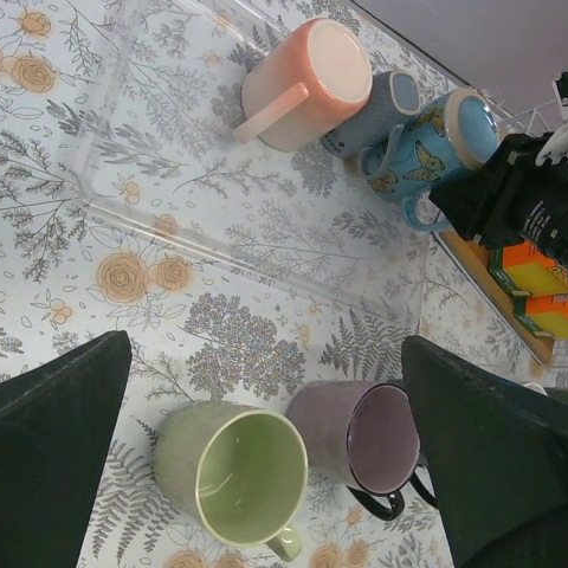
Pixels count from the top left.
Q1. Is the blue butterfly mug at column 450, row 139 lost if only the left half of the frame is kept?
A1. yes

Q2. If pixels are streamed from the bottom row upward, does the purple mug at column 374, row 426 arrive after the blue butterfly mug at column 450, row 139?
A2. no

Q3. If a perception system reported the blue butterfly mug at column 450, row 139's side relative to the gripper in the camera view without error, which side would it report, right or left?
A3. right

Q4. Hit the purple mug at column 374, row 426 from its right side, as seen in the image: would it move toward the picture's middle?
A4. yes

